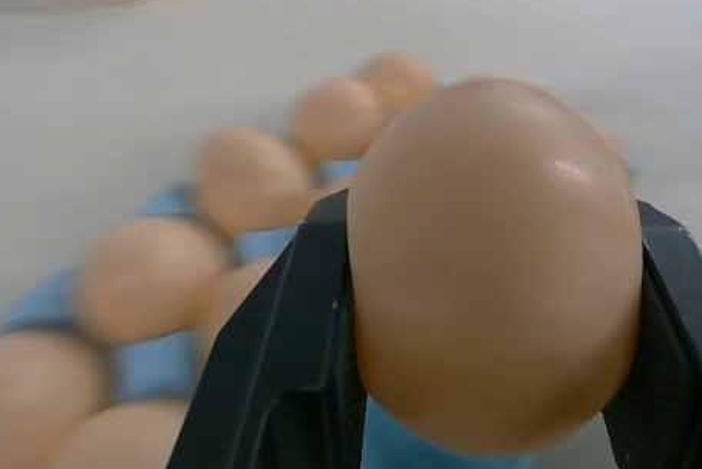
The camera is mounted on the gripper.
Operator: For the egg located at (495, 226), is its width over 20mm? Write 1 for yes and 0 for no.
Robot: 1
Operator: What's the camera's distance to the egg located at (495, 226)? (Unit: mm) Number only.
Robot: 67
